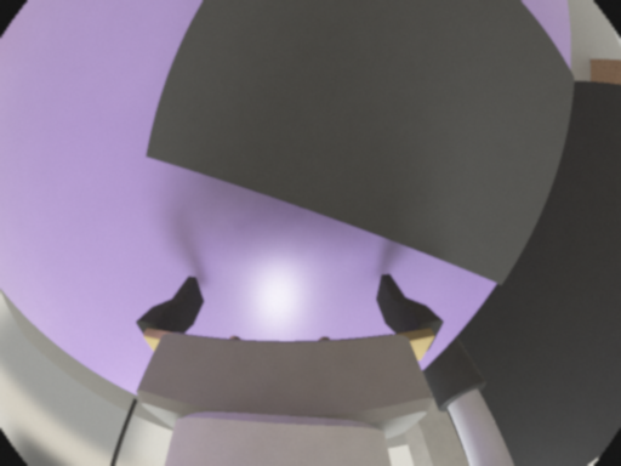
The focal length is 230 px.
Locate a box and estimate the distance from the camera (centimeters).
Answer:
(377,115), 7.6 centimeters

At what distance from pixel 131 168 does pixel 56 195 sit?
9.9cm

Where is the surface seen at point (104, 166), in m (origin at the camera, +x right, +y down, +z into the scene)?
(-0.129, -0.041, 0.097)

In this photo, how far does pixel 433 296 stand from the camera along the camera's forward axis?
15.2 cm

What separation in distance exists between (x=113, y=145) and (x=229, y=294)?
0.401 feet

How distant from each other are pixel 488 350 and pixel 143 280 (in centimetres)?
65.2

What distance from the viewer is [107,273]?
0.419 ft

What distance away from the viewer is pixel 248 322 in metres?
0.150

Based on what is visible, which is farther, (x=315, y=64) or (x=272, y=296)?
(x=272, y=296)

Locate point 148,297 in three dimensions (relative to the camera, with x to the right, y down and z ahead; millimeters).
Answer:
(-123, 49, 138)

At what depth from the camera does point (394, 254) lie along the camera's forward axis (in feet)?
0.438

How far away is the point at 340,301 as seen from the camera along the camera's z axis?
14.6cm

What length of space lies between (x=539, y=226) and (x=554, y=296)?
17.1 centimetres

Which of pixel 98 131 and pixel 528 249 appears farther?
pixel 528 249

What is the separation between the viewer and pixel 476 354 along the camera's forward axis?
1.333 feet

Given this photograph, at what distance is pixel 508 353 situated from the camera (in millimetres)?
320

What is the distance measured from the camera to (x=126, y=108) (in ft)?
0.281
